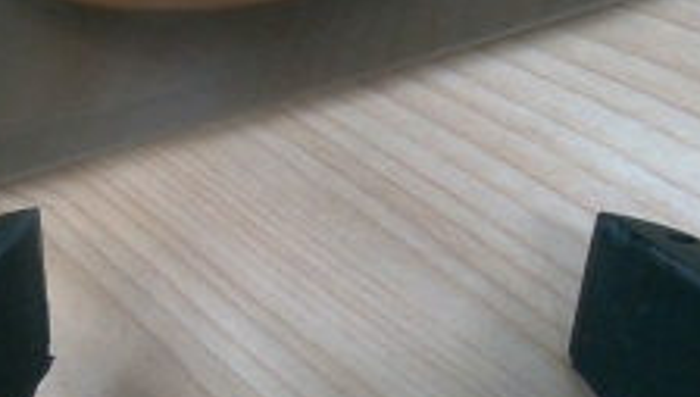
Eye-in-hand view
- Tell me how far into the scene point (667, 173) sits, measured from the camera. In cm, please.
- 13cm
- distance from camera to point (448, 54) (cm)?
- 14cm
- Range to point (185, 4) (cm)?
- 11cm
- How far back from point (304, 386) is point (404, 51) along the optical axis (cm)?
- 3cm
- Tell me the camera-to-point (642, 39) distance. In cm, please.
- 14cm
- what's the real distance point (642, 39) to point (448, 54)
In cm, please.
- 4cm
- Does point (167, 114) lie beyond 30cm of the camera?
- no
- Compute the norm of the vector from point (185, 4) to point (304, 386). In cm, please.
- 6cm
